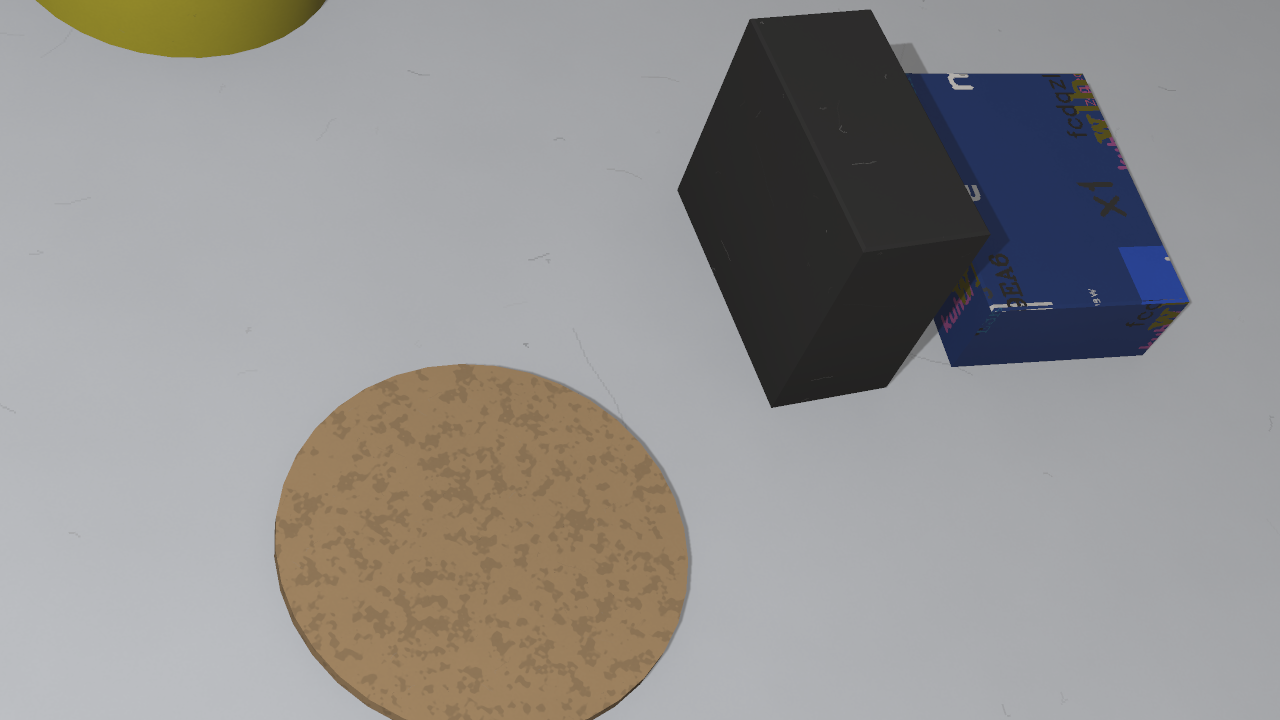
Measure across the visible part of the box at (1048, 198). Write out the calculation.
Physical span ≈ 9.3 cm
Edge pixels: (1034, 74), (1067, 359)
Apparent span = √((1067 - 1034)² + (359 - 74)²) = 287 px
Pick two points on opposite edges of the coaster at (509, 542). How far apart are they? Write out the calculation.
Physical span ≈ 10.4 cm
Edge pixels: (274, 542), (685, 542)
Apparent span = 685 - 274 = 411 px
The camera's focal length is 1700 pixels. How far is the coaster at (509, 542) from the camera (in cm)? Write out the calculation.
Depth = focal length × physical span / apparent span = 1700 × 10.4 / 411 = 43.0 cm
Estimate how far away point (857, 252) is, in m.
0.420
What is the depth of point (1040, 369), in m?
0.510
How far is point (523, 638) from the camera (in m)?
0.414
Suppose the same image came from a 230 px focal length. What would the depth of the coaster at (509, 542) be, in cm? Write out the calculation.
Depth = focal length × physical span / apparent span = 230 × 10.4 / 411 = 5.8 cm
